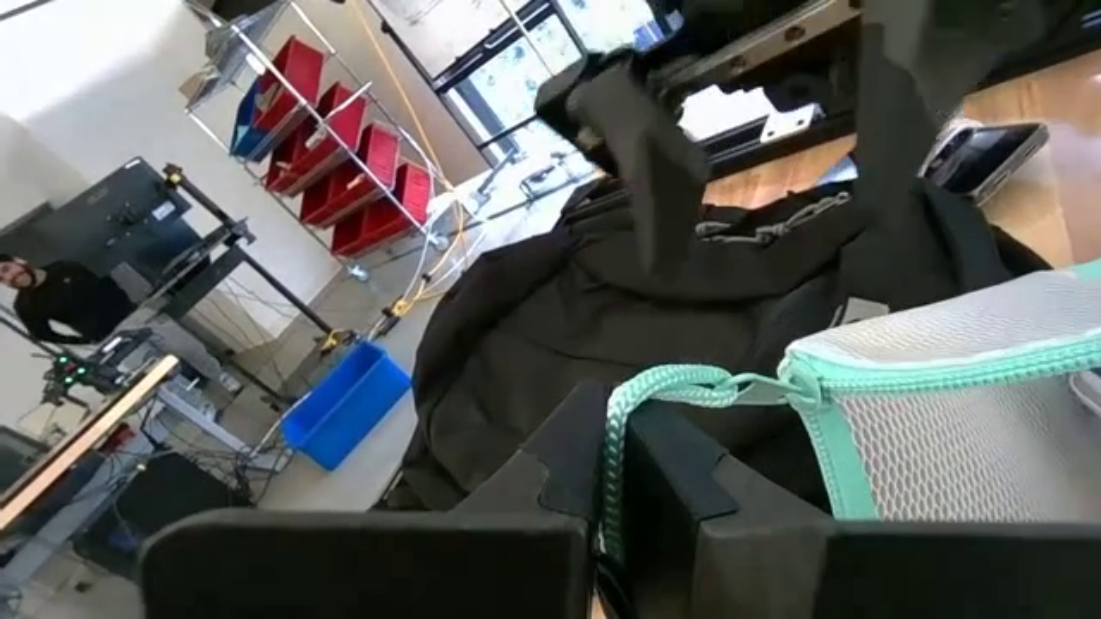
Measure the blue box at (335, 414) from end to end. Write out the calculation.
True size ≈ 56.1 cm
Opposite edges: (301, 450), (389, 358)
Apparent size = √((389 - 301)² + (450 - 358)²) = 127 px
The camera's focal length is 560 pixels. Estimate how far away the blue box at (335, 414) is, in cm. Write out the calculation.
Depth = focal length · true size / apparent size = 560 · 56.1 / 127 = 247.4 cm
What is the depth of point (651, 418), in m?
0.09
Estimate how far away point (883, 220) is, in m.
0.15
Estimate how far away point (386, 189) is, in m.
3.55
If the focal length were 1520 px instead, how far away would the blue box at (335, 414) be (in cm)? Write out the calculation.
Depth = focal length · true size / apparent size = 1520 · 56.1 / 127 = 671.4 cm
